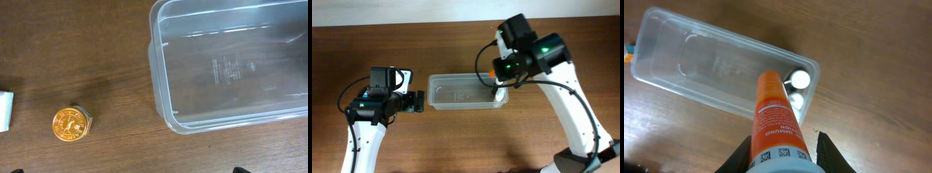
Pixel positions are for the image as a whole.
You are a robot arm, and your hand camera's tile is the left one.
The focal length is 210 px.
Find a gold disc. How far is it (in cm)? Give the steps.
Position in the image: (72, 124)
Edges: (72, 106), (72, 141)
Size in pixels = 141 - 106 = 35 px
Real size ≈ 3.9 cm
Depth = focal length · real size / size in pixels = 210 · 3.9 / 35 = 23.4 cm
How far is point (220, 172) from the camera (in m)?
0.298
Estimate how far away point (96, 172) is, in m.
0.289
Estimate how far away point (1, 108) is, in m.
0.259
